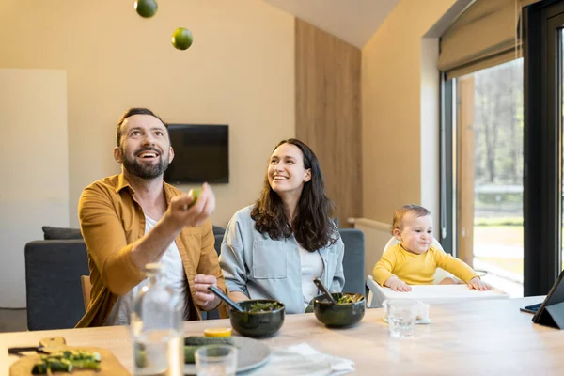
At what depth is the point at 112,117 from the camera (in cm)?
603

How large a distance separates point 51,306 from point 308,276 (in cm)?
176

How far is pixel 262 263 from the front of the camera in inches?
86.8

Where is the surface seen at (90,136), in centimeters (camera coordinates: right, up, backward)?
(-197, 53, -598)

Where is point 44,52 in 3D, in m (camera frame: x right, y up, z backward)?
(-2.40, 1.37, -5.89)

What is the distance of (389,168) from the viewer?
5664mm

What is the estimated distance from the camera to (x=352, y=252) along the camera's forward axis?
3543 mm

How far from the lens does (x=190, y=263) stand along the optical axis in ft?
6.72

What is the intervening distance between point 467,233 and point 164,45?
3597 millimetres

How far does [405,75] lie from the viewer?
5.18 metres

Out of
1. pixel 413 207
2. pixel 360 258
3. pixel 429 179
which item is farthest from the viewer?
pixel 429 179

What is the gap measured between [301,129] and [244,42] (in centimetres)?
112

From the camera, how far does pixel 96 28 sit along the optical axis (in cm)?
600

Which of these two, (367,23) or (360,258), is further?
(367,23)

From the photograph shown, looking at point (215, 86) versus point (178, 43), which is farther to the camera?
point (215, 86)

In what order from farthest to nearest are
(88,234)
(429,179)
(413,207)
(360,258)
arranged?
1. (429,179)
2. (360,258)
3. (413,207)
4. (88,234)

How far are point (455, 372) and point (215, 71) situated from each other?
17.7 feet

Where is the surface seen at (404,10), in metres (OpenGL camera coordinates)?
(1.09, 1.57, -5.16)

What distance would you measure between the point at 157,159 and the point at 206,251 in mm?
399

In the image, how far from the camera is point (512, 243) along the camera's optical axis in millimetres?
4051

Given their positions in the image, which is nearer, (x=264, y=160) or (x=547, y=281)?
(x=547, y=281)

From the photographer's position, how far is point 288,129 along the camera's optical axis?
6.43 meters

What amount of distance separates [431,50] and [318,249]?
10.3 ft
